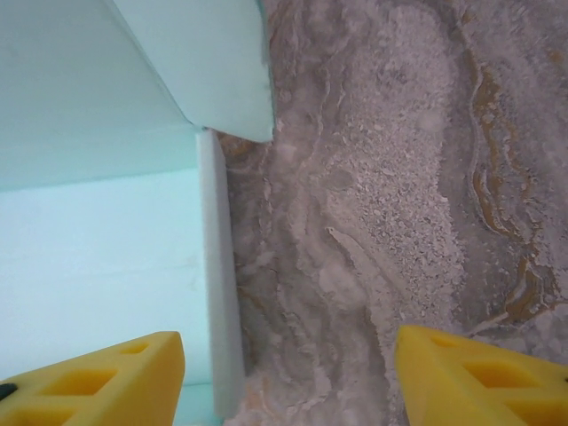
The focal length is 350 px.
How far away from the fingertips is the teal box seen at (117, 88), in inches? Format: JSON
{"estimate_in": 3.3}
